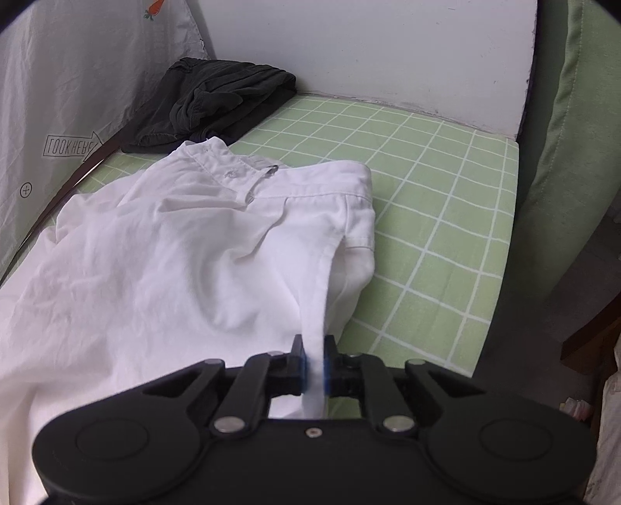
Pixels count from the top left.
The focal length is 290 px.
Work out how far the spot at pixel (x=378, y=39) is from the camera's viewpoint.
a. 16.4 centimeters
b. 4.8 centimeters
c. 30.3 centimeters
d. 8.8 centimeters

c.

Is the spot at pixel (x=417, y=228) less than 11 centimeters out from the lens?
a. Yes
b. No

b.

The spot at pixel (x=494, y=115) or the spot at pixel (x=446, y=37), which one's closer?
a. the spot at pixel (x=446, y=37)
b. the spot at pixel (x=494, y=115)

a.

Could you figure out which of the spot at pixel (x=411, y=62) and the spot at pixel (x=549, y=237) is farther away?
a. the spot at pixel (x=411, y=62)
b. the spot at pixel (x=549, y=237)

b.

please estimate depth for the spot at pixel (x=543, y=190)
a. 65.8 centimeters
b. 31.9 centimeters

b.

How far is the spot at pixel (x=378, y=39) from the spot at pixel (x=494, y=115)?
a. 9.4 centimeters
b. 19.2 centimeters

b.

